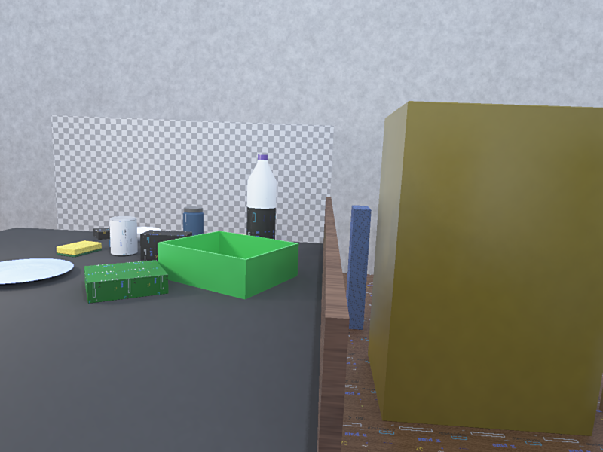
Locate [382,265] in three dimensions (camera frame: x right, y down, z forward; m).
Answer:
(0.379, 0.185, 1.894)

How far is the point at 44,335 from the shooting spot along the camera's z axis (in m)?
0.663

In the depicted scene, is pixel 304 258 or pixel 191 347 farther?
pixel 304 258

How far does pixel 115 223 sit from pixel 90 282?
399 millimetres

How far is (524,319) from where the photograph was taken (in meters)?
1.587

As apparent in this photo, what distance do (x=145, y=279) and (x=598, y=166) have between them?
1.583 meters

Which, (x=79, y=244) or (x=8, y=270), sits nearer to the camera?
(x=8, y=270)

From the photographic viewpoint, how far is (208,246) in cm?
113.9

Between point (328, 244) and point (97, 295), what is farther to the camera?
point (97, 295)

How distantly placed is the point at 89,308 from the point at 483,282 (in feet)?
4.492

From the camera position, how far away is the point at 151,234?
3.742 ft

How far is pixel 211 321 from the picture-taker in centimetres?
74.8

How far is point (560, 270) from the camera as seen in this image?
1.549 metres

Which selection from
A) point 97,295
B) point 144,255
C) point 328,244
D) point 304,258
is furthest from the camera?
point 304,258

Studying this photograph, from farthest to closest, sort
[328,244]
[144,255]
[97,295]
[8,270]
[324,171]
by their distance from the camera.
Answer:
[324,171]
[144,255]
[8,270]
[97,295]
[328,244]

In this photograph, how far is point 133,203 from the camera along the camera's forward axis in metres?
1.777

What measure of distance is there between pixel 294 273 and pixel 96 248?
632 mm

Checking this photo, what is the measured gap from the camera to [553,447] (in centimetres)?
157.4

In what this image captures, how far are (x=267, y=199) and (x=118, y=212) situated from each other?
924 millimetres

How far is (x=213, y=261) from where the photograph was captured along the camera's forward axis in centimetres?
90.2

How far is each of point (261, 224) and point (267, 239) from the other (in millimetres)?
117

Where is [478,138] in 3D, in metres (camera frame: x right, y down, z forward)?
(0.650, -0.323, 1.490)

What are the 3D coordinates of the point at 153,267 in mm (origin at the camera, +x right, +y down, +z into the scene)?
(-341, 94, 931)
